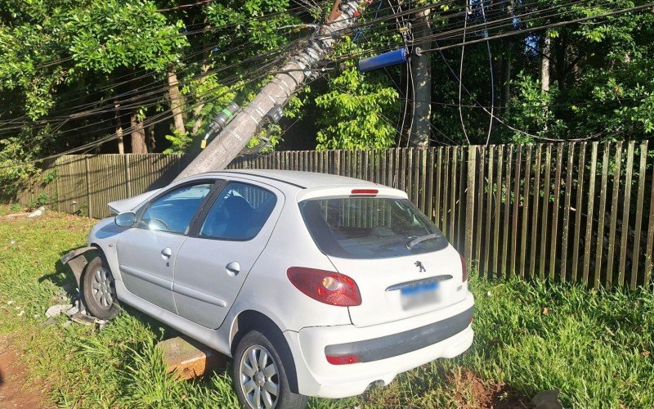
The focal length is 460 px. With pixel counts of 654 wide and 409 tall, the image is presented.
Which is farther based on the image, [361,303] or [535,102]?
[535,102]

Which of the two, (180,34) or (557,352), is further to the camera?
(180,34)

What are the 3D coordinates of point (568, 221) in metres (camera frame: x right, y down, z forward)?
(2.54, 0.18, 4.88)

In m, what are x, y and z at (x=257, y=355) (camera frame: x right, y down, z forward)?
(-0.45, 0.97, 2.97)

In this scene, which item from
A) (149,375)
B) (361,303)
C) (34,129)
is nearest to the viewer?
(361,303)

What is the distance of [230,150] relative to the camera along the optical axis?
6902 millimetres

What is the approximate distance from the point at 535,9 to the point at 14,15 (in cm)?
1209

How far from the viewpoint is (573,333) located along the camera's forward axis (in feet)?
12.8

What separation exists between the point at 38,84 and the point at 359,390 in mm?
12150

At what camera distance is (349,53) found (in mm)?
9680

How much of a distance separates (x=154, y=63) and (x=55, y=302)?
19.1 feet

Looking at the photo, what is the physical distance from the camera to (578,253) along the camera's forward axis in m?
4.86

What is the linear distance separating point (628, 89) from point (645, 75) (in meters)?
0.27

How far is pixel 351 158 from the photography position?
22.8 feet

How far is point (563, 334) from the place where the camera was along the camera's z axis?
385cm

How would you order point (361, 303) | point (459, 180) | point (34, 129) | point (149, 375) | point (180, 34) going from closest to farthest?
point (361, 303)
point (149, 375)
point (459, 180)
point (180, 34)
point (34, 129)

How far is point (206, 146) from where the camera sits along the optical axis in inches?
299

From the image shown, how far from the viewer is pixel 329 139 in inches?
410

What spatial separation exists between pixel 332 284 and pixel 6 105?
16.5 meters

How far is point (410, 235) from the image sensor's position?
326 cm

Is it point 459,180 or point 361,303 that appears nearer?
point 361,303

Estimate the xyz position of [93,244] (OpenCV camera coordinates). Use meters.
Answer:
(-2.44, 0.41, 4.85)

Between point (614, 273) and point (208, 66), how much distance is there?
10106 millimetres
